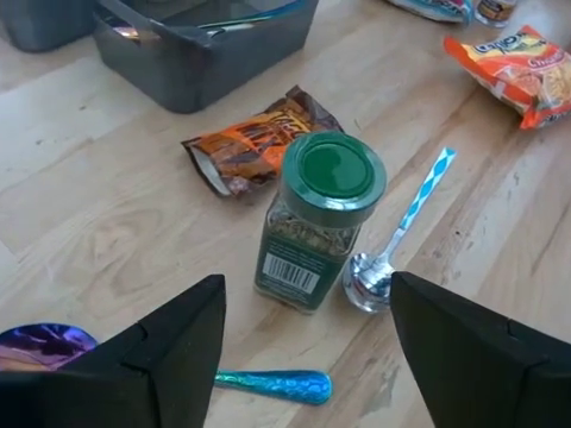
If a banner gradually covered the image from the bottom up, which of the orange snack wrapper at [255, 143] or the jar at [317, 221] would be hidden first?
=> The jar
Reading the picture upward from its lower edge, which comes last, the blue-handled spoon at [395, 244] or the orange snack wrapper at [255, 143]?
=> The orange snack wrapper
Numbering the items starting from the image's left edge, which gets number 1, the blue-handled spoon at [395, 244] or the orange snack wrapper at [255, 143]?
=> The orange snack wrapper
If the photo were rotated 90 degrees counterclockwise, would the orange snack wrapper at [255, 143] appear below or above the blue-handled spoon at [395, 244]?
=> Below
